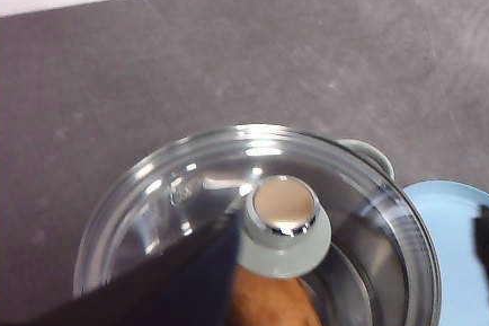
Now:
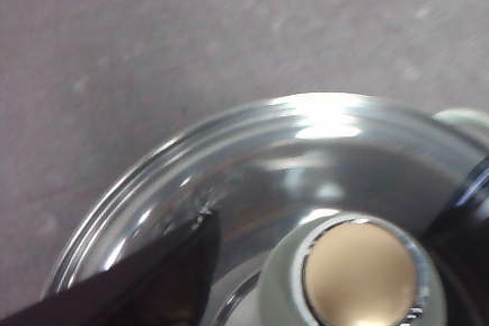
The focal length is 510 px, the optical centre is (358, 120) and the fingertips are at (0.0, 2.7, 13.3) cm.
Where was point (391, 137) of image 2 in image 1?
[308, 154]
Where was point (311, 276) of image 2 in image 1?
[258, 205]
